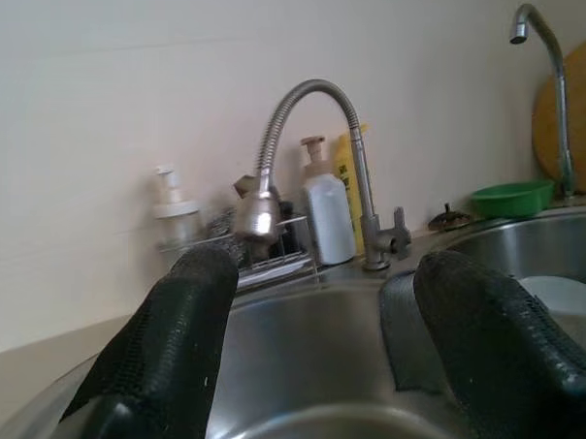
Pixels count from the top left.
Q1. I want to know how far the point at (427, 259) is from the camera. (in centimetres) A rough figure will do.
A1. Around 10 centimetres

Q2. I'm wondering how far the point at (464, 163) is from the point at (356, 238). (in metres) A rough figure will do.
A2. Around 0.32 metres

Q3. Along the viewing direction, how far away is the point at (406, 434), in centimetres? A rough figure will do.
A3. Around 45 centimetres

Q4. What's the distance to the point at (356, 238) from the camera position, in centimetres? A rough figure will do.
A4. Around 61 centimetres

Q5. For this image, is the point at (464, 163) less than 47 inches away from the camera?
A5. Yes

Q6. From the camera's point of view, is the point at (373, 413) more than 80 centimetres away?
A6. No

